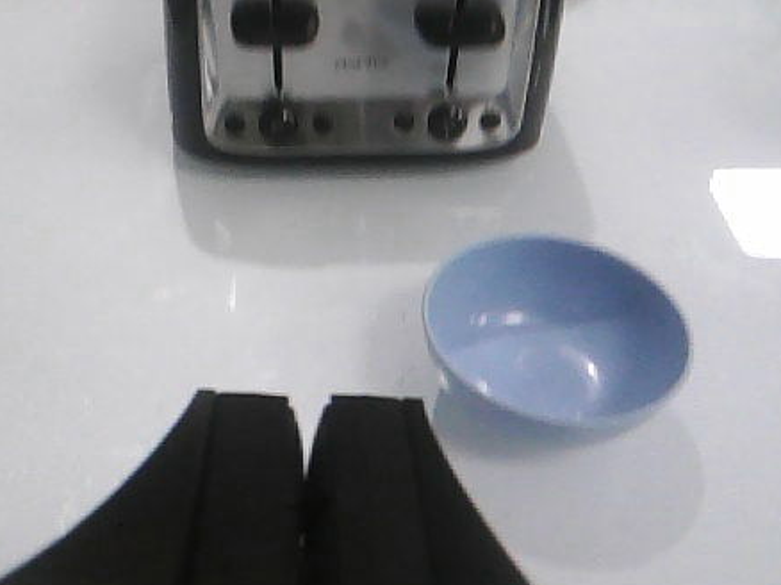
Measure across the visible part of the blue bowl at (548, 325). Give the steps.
Physical size: about 13.4 cm
Edge pixels: (423, 307), (687, 359)
Size in pixels = sqrt((687 - 423)^2 + (359 - 307)^2) = 269 px
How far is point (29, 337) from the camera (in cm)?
52.1
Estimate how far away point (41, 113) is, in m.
0.695
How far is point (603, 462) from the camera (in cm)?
45.6
